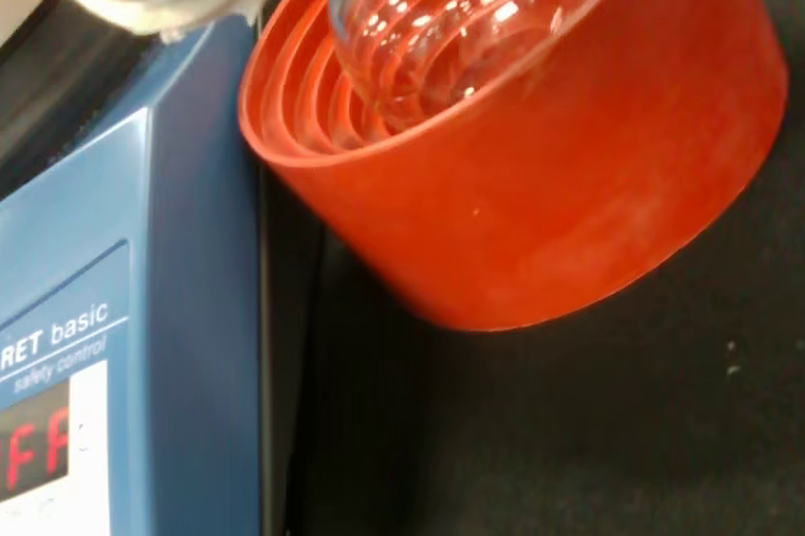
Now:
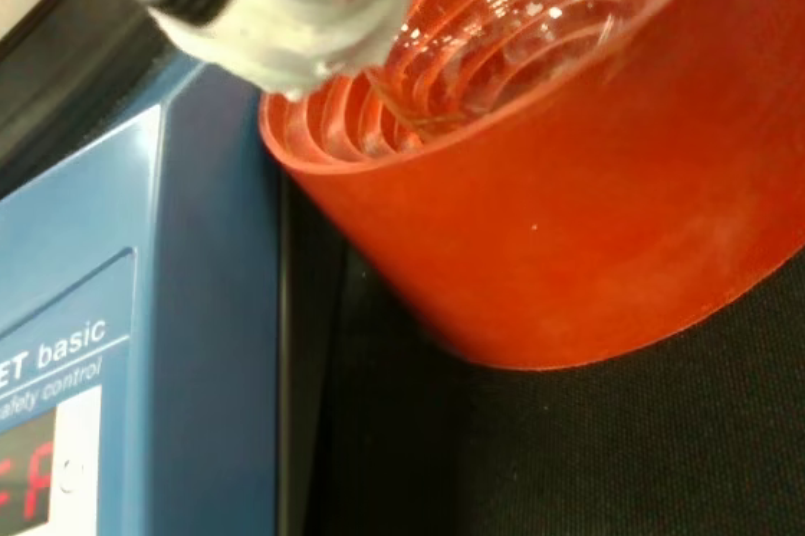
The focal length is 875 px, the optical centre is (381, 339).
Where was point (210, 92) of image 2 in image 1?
[195, 87]
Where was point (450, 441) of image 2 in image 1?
[415, 396]
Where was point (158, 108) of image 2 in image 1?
[147, 110]
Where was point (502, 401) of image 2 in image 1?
[459, 360]
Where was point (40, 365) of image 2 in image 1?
[54, 342]
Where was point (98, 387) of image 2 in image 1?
[104, 361]
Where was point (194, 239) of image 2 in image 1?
[183, 227]
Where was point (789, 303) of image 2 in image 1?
[700, 271]
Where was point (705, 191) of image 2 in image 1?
[622, 177]
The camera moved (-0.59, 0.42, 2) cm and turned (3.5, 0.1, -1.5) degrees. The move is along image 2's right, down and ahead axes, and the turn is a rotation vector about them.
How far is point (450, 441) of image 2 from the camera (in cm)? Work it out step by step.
In image 1: (415, 396)
Lens distortion: small
With the camera's turn undone = (415, 396) rotated by (-3.5, -0.1, 1.5) degrees = (411, 451)
Shift in x = 411 − 450 = -39 px
Pixels from centre = 411 − 381 = 30 px
Depth = (focal length × move right − pixels from centre × move ahead) / shift = (875 × (-0.59) − 30 × 2) / (-39) = (-516.25 − 60) / (-39) = -576.25 / (-39) = 14.8 cm
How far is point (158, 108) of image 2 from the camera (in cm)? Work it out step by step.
In image 1: (147, 110)
Lens distortion: small
With the camera's turn undone = (147, 110) rotated by (-3.5, -0.1, 1.5) degrees = (154, 160)
Shift in y = 160 − 108 = 52 px
Pixels from centre = 160 − 339 = -179 px
Depth = (focal length × move down − pixels from centre × move ahead) / shift = (875 × 0.42 − (-179) × 2) / 52 = (367.5 − (-358)) / 52 = 725.5 / 52 = 14.0 cm
